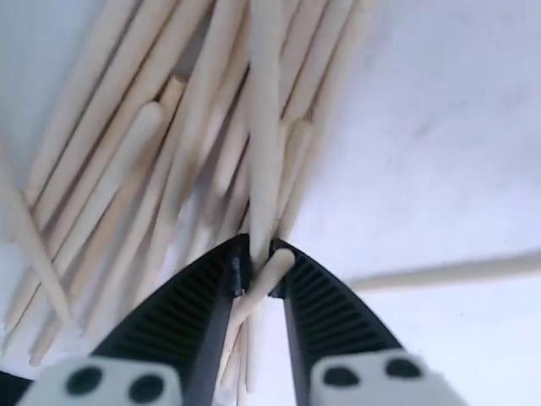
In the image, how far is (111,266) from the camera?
0.475 feet

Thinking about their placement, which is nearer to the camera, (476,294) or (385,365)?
(385,365)

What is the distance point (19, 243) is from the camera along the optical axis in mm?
139

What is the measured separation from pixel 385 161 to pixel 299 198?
28mm

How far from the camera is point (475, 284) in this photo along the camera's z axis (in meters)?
0.139

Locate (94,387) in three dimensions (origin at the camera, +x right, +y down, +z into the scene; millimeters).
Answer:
(-34, 34, 71)

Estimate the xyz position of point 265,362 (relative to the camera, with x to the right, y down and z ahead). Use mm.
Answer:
(-6, 77, 185)

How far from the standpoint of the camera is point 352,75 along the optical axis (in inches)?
3.71

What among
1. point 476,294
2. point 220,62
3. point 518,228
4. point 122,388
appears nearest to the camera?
point 122,388

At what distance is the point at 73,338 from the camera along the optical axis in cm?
17.8

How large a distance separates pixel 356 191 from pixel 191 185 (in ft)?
0.166

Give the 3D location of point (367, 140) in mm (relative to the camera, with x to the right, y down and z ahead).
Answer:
(25, -17, 106)

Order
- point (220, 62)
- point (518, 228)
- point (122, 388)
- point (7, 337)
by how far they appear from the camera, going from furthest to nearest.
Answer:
point (7, 337) → point (518, 228) → point (220, 62) → point (122, 388)

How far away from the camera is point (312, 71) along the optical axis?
0.093 m

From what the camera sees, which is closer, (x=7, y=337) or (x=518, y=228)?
(x=518, y=228)

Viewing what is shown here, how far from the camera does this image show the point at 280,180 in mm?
114

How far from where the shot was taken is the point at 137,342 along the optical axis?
87 mm

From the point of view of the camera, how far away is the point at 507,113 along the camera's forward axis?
0.321 ft

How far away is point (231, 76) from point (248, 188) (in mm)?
36

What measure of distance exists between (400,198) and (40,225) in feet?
0.394

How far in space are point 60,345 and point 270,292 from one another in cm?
12.4

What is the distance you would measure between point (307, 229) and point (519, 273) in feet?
0.251
